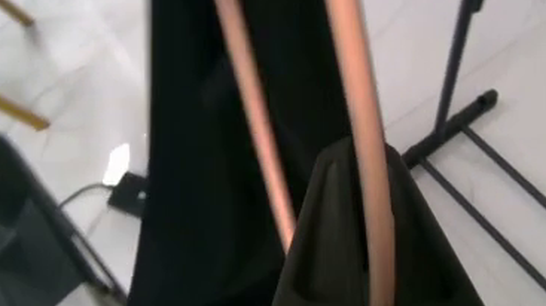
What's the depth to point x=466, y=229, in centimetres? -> Looks like 106.9 cm.
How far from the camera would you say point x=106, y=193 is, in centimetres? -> 126.7 cm, roughly.
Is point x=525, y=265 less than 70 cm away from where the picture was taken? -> no
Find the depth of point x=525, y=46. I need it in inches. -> Looks like 49.8 in.
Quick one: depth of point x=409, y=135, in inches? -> It's about 47.4 in away.
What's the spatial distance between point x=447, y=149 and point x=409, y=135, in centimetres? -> Roughly 9.8 cm in a straight line.
